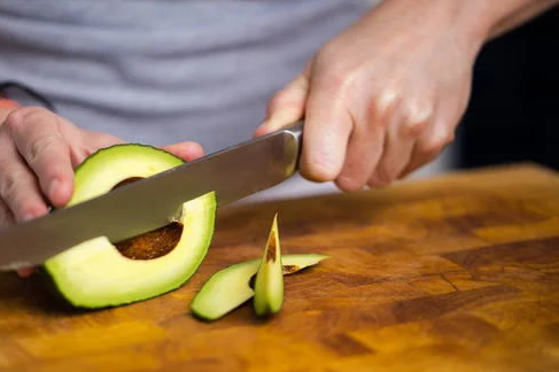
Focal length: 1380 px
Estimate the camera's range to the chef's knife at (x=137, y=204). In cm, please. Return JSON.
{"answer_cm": 72.5}
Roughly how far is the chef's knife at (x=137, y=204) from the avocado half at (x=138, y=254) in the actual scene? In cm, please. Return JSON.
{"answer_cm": 3.1}
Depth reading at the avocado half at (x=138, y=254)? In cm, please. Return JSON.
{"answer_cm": 74.1}
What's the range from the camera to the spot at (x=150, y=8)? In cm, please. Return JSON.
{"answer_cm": 92.7}
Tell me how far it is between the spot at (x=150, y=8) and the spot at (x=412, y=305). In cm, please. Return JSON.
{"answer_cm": 31.0}
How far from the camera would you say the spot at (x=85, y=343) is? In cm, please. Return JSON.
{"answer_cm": 67.6}
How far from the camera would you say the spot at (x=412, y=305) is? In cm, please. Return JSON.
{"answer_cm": 72.5}
